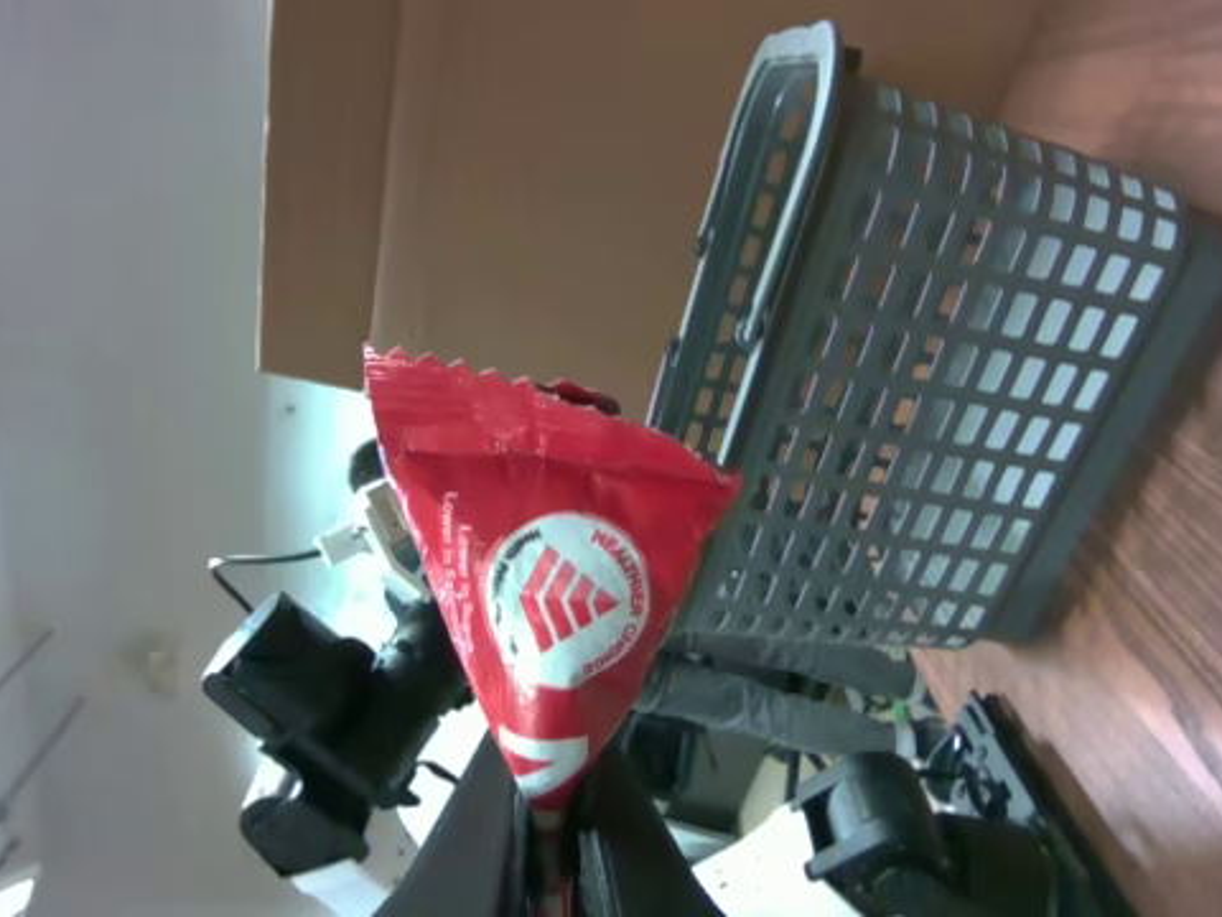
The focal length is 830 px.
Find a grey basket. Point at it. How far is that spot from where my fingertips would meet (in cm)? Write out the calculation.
Where the fingertips would meet: pixel (550, 759), depth ~ 9.5 cm
Grey basket: pixel (958, 291), depth ~ 50.3 cm
Forward = object depth - fingertip depth = 50.3 - 9.5 = 40.8 cm
Right of the fingertips ~ 24.8 cm
Down from the fingertips ~ -13.5 cm
Total distance = sqrt(forward**2 + right**2 + down**2) = sqrt(40.8**2 + 24.8**2 + (-13.5)**2) = 49.6 cm
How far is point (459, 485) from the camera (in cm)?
7.8
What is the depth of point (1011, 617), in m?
0.601
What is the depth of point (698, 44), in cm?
84.7
